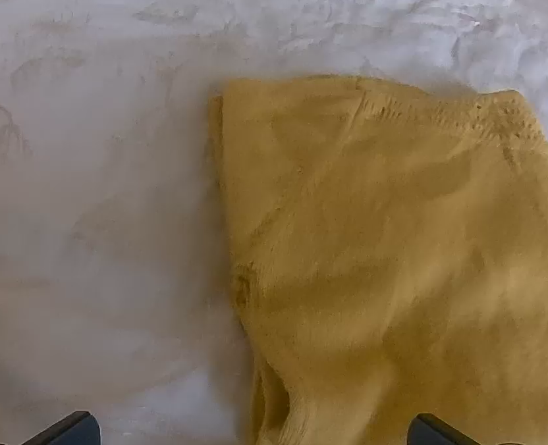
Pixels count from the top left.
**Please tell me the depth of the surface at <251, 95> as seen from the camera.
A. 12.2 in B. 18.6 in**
A

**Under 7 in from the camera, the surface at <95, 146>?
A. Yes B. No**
B

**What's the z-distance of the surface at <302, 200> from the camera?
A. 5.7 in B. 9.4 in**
B

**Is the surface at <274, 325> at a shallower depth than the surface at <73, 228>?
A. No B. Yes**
B

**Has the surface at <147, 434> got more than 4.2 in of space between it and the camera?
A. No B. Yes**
B

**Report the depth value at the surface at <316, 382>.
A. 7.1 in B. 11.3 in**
A

